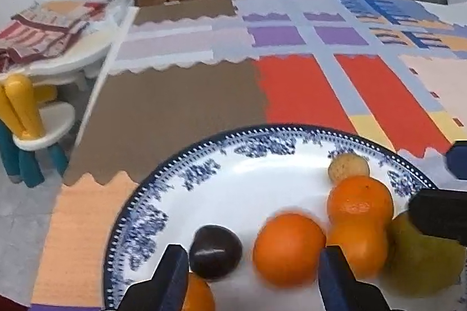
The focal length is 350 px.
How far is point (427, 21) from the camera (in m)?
0.512
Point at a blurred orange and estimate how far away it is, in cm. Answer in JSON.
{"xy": [290, 248], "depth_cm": 16.0}
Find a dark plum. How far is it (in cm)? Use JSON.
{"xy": [215, 251], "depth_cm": 17.2}
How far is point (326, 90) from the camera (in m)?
0.328
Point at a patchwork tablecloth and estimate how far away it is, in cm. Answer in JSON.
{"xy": [167, 99], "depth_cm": 31.6}
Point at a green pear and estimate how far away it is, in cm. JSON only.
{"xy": [423, 262], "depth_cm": 14.6}
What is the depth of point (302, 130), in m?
0.259
